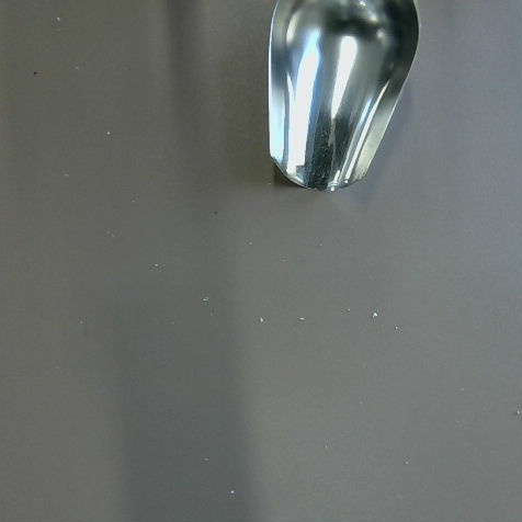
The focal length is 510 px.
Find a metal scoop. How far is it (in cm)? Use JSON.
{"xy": [342, 54], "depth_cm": 34.0}
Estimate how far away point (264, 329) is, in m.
0.359
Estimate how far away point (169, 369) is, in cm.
35.9
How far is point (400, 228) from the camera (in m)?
0.360
